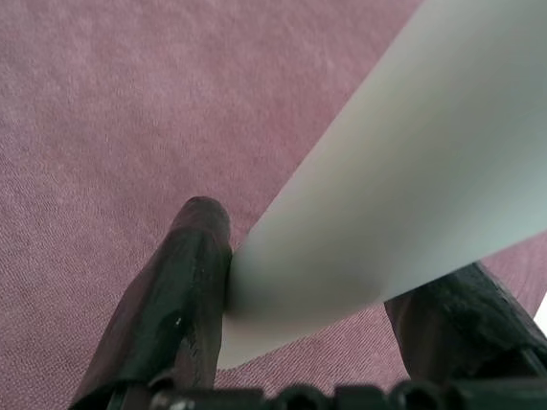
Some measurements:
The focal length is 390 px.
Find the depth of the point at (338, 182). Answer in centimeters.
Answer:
7.1 cm.
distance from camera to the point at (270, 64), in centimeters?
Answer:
22.7 cm.
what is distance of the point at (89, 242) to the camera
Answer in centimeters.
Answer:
13.4 cm.
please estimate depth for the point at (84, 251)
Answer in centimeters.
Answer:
13.1 cm.
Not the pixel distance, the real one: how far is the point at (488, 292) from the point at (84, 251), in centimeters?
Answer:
12.0 cm.
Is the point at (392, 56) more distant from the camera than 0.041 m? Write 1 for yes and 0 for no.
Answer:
1
